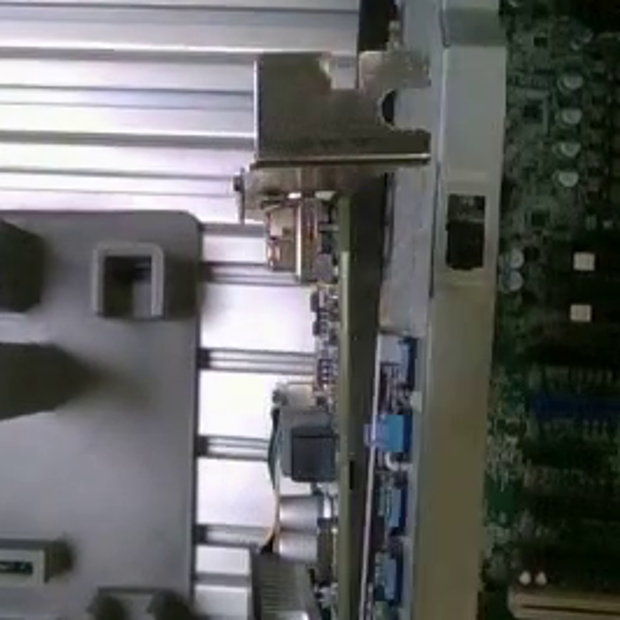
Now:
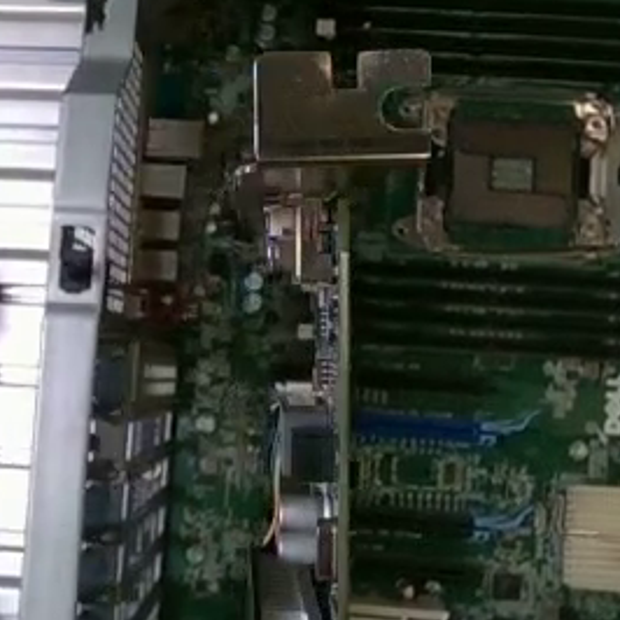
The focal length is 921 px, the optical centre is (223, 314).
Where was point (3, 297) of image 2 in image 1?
[216, 276]
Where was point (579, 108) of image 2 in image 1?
out of view
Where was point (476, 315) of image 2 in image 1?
out of view
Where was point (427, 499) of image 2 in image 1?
out of view
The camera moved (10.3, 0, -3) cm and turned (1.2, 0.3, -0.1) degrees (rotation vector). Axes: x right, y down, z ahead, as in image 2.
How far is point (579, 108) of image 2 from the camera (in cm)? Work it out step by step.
Match in image 1: out of view, so can't triangulate
Estimated depth: about 41.0 cm
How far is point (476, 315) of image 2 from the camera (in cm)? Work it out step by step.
Match in image 1: out of view, so can't triangulate
Estimated depth: about 40.6 cm
